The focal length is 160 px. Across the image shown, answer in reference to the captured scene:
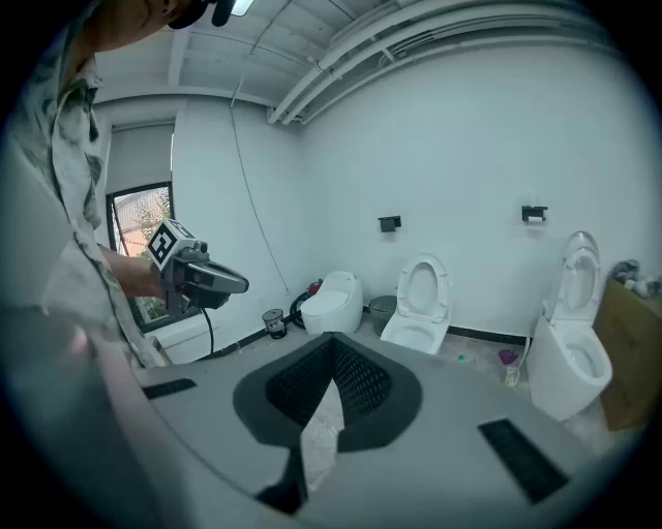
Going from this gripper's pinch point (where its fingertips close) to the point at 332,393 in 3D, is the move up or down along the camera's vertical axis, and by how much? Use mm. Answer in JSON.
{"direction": "down", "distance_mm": 926}

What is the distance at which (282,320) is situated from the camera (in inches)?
69.92

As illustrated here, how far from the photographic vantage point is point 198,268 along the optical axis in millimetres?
190

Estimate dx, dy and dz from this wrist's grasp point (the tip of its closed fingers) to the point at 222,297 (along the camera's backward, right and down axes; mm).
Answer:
(-104, -163, 5)

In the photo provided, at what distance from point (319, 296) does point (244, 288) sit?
140.1 centimetres

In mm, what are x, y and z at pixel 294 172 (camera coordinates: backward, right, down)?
(-1918, -522, -1180)

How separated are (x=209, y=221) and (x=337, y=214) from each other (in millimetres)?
1409

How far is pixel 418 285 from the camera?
3.482 ft

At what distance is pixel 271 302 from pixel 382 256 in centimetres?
139.4

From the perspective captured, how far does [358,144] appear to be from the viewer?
1.425 meters

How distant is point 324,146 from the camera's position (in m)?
1.709

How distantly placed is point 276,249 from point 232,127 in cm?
159.3

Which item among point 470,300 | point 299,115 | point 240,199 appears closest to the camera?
point 470,300

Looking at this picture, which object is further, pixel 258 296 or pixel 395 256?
pixel 258 296

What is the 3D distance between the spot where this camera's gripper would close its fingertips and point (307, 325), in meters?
1.376

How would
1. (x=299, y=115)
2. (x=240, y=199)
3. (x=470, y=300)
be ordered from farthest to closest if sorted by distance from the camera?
(x=299, y=115)
(x=240, y=199)
(x=470, y=300)

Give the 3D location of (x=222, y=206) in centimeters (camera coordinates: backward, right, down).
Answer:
(-139.1, -114.7, -55.8)

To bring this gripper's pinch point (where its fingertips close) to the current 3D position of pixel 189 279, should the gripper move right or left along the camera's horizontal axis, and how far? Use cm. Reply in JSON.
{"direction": "left", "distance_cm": 21.0}

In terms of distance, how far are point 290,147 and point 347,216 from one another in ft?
4.218

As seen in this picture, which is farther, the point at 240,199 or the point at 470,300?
the point at 240,199

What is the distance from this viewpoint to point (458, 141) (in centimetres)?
85.3

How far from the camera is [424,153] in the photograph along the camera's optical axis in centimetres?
106.5

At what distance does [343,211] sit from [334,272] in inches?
28.11

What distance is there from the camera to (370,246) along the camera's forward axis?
1.666 metres

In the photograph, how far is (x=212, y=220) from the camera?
1333mm

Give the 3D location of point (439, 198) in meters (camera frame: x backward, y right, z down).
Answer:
(-1.106, 0.876, -0.503)
